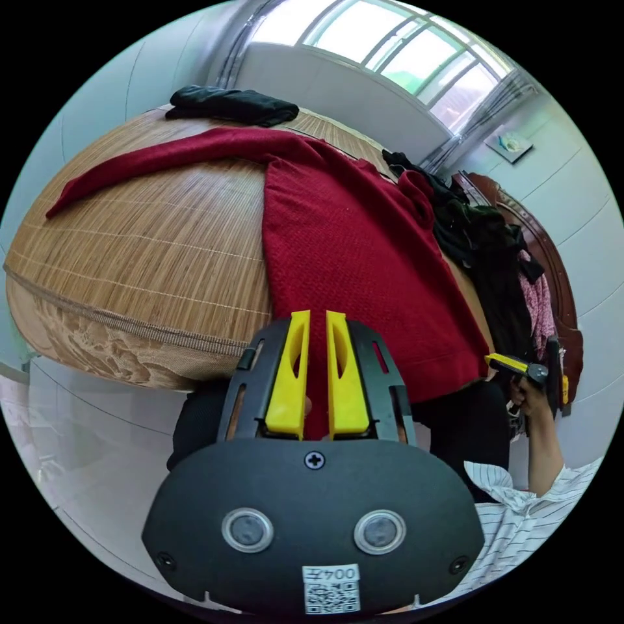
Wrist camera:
- Compute the depth of the spot at pixel (202, 280) in camera coordinates. In centimetres, please.
- Roughly 16.3 centimetres.
- Compute the depth of the spot at pixel (190, 236) in camera coordinates. In centimetres, please.
- Roughly 17.3 centimetres.
- Compute the depth of the spot at pixel (346, 251) in camera coordinates. In centimetres, please.
- Roughly 24.9 centimetres.
- Compute the depth of the spot at pixel (312, 244) in camera coordinates. In centimetres, please.
- Roughly 22.8 centimetres.
- Compute the depth of the spot at pixel (184, 215) in camera coordinates. In centimetres, please.
- Roughly 17.8 centimetres.
- Compute the depth of the spot at pixel (212, 251) in camera coordinates. In centimetres, please.
- Roughly 17.9 centimetres.
- Work out how far the spot at pixel (202, 280) is from the spot at pixel (190, 236). In centimetres, please.
- Roughly 6.7 centimetres.
- How much distance separates the camera from the spot at pixel (221, 325)? In centimetres, please.
- Roughly 15.6 centimetres.
